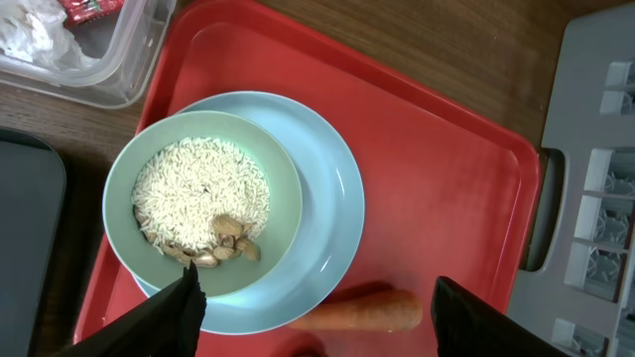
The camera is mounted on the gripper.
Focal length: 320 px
Does the white tissue at (36, 40) lie to the right of the claw here?
no
Say right or left: where is the plate at (245, 312) relative to the gripper jaws in the photo?
left
Up or down in the image: which way must the white tissue at (36, 40) move to reach the red tray at (448, 167)?
down
Compared with the red tray at (448, 167), is the white tissue at (36, 40) closer to the camera or farther from it?
closer
Is the red tray at (448, 167) right or left of the gripper's fingertips from this viewpoint?
right
From the camera's point of view, does the bowl at (155, 268) need to move closer or farther to get to the red tray at (448, 167)?
farther
